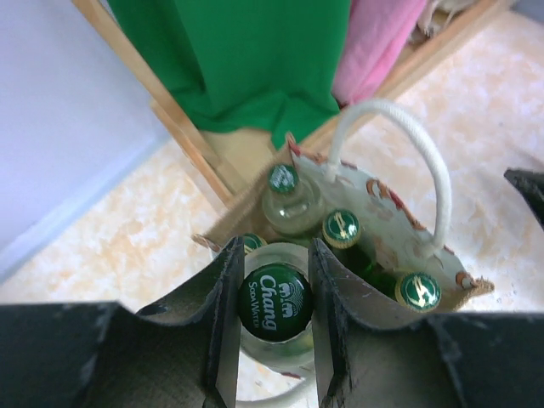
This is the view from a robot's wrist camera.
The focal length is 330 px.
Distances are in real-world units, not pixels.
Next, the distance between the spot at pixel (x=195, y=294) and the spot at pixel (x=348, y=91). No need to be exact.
37 centimeters
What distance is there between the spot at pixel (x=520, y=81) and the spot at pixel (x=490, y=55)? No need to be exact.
6 centimeters
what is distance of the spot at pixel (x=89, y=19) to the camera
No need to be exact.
25 centimeters
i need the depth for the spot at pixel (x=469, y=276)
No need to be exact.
25 centimeters
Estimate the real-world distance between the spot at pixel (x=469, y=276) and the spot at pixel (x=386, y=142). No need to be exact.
25 centimeters
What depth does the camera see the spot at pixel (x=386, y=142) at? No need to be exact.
46 centimeters
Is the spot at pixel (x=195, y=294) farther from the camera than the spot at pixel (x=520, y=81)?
Nope
